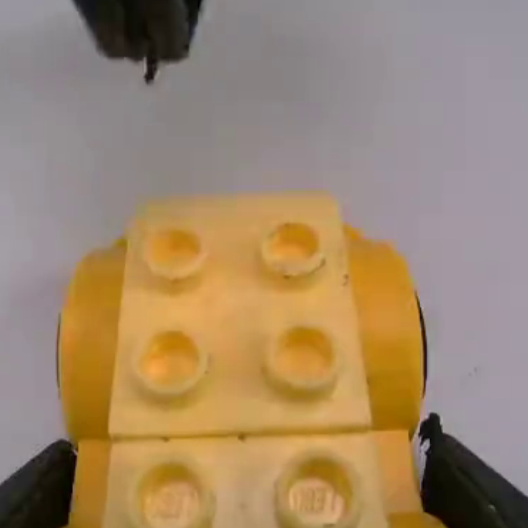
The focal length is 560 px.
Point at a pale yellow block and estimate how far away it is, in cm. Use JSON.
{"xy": [226, 275], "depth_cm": 7.0}
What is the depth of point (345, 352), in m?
0.07
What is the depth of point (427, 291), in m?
0.13
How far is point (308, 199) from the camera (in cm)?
7.5
